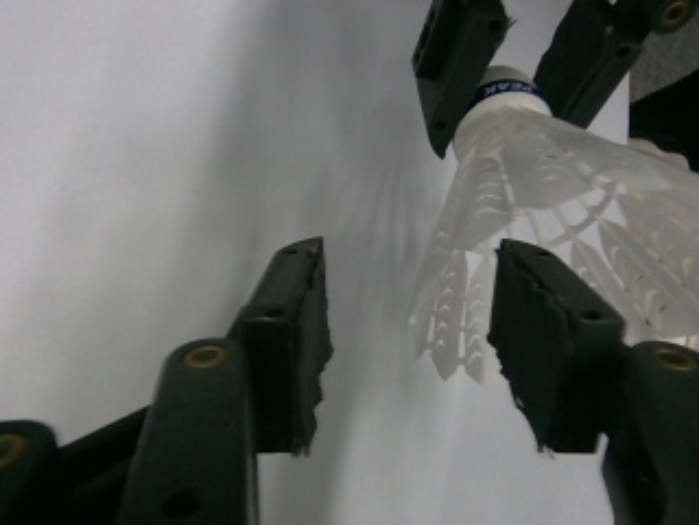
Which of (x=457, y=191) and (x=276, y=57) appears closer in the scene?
(x=457, y=191)

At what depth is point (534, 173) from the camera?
9.4 cm

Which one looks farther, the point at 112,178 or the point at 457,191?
the point at 112,178

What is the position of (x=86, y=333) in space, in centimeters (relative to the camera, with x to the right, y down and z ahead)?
(-8.9, 2.4, 16.3)

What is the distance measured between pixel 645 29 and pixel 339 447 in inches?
5.82

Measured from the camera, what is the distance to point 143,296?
16.8 centimetres

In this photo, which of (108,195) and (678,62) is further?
(678,62)

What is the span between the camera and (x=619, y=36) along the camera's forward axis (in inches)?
4.15

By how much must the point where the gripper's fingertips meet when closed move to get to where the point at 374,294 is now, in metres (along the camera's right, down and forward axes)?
(-0.004, 0.004, 0.063)

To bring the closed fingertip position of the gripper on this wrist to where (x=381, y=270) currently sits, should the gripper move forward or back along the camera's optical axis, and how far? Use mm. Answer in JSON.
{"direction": "forward", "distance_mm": 66}

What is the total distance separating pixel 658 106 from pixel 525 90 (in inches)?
14.02

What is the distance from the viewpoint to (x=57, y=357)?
160mm

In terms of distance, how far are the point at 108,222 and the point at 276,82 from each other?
8.5 cm

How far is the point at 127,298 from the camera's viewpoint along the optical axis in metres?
0.167

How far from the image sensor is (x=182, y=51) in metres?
0.193

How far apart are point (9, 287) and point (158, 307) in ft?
0.161

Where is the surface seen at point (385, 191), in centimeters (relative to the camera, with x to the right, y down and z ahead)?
(1.4, -2.8, 18.7)

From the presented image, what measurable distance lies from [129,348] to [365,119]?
0.406 ft

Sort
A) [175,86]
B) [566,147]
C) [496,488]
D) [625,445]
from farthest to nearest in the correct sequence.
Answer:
1. [175,86]
2. [496,488]
3. [566,147]
4. [625,445]

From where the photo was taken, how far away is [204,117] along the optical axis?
0.614ft

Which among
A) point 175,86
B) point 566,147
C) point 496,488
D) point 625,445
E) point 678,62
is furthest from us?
point 678,62

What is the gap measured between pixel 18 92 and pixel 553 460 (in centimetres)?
24.0

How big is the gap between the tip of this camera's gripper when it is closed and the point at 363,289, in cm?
6.4

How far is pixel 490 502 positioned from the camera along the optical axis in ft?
0.533

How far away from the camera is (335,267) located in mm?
177

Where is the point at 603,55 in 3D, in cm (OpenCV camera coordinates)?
(5.9, -4.8, 10.7)

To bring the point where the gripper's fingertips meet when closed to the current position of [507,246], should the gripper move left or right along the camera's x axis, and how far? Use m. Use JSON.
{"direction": "right", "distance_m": 0.021}
